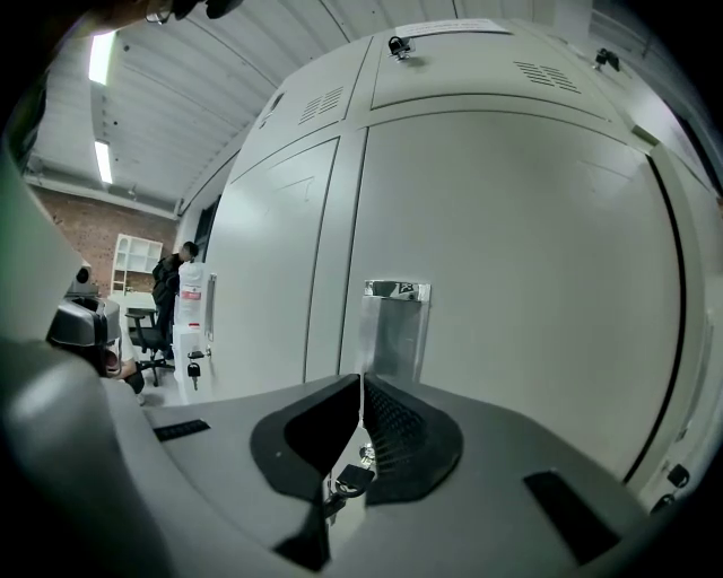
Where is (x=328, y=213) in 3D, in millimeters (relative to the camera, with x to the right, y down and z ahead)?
(-27, -59, 125)

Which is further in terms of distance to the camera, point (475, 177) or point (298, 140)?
point (298, 140)

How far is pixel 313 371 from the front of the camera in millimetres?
119

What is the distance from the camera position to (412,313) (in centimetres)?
9.1

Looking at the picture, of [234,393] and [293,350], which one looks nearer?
[293,350]

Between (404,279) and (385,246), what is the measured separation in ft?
0.08

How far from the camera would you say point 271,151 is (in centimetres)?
18.6

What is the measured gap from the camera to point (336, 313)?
11.4 cm

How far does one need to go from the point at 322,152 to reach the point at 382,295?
5.94 inches

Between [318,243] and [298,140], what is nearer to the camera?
[318,243]

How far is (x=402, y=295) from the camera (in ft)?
0.31

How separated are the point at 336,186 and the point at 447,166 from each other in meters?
0.08

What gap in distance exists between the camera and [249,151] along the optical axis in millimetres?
231

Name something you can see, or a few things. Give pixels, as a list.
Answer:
- small key [353,479]

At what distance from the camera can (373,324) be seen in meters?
0.10

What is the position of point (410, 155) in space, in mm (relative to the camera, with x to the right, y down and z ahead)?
(34, -94, 99)

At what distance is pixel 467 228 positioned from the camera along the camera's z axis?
0.266 feet

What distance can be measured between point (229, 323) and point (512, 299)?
0.27 m
